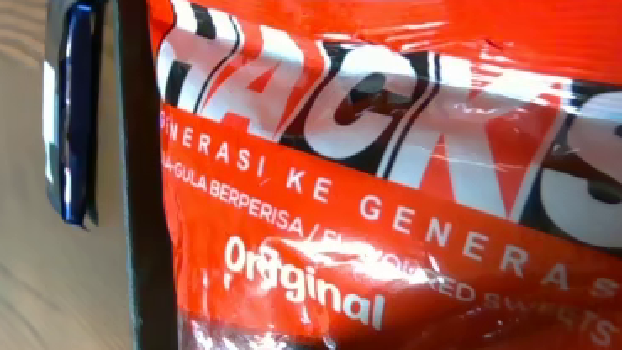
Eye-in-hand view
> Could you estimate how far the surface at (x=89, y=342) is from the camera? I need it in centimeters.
About 37.6 centimeters
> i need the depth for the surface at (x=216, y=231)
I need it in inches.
About 4.6 inches
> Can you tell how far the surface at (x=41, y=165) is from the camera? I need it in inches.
About 14.6 inches
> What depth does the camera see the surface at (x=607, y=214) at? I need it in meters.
About 0.084 meters
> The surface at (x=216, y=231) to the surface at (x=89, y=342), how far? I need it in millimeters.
About 309 millimeters
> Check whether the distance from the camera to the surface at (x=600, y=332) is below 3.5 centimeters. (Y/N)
N
